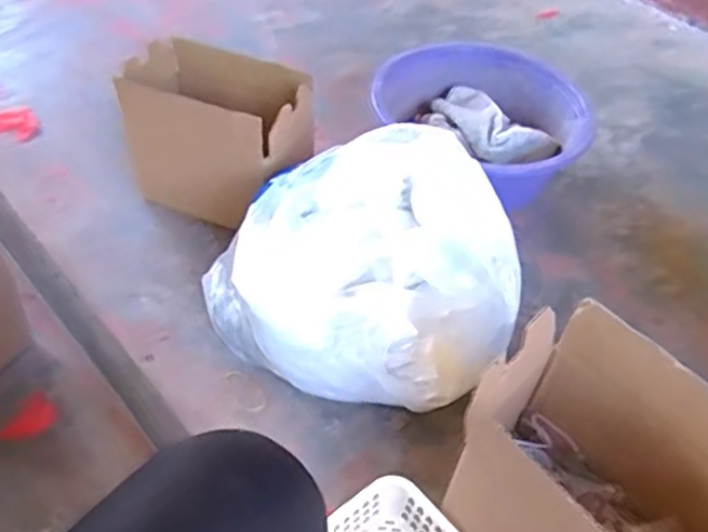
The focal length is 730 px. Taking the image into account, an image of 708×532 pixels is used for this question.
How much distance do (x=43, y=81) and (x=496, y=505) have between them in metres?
0.936

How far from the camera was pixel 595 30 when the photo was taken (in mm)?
1353

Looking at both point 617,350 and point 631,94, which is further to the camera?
point 631,94

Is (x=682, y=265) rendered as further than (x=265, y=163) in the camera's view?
Yes

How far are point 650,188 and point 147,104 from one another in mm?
688

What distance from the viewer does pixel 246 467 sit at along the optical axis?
1.375ft

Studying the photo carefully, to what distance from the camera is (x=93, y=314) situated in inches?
33.31

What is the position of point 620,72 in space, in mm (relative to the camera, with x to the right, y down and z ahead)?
(457, -330, 1239)

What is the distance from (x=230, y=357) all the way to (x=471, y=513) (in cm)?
30.9

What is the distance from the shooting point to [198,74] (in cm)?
87.8

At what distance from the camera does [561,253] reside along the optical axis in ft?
3.004

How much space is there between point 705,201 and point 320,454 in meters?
0.662

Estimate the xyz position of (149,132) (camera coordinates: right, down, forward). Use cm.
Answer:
(-24.2, -15.8, 85.7)

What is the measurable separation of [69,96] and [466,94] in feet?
1.978

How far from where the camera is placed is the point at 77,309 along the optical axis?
856mm

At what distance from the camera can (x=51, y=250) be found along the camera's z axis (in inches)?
34.99

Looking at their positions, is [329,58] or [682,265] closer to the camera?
[682,265]

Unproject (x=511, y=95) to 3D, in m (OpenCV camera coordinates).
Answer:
(0.232, -0.251, 1.067)

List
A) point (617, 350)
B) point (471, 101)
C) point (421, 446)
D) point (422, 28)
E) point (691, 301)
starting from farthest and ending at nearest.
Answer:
point (422, 28)
point (471, 101)
point (691, 301)
point (421, 446)
point (617, 350)

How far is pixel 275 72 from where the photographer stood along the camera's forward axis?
2.800ft

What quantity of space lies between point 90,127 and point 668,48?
1016 mm

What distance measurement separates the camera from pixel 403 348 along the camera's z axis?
0.655m

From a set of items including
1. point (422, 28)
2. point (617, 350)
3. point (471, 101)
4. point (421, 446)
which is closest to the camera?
point (617, 350)
